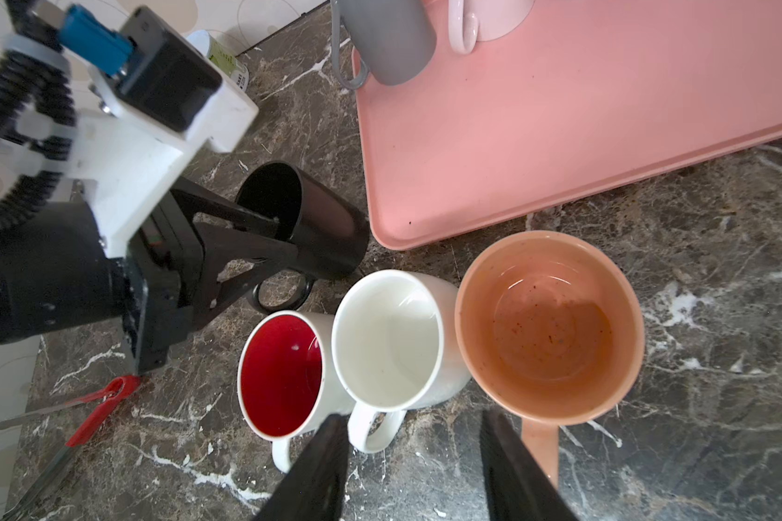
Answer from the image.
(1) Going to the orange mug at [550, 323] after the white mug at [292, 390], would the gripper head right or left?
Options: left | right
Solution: right
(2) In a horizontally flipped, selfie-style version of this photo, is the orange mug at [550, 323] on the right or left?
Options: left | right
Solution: left
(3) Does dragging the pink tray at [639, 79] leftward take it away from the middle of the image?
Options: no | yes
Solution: no
